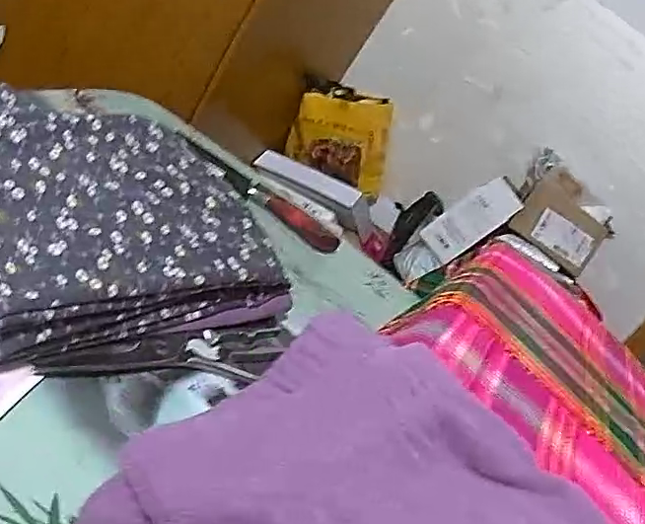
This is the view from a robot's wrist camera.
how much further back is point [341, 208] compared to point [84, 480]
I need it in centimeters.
about 110.7 cm
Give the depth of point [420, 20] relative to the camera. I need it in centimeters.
about 145.0 cm
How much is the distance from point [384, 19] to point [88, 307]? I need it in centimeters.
about 137.3 cm
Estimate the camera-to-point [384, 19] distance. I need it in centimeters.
about 148.5 cm
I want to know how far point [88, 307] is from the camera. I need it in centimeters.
about 31.9 cm
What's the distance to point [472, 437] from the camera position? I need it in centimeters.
about 21.5 cm
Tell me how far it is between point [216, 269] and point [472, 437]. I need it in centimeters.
about 23.0 cm
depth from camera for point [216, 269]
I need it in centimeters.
about 39.8 cm
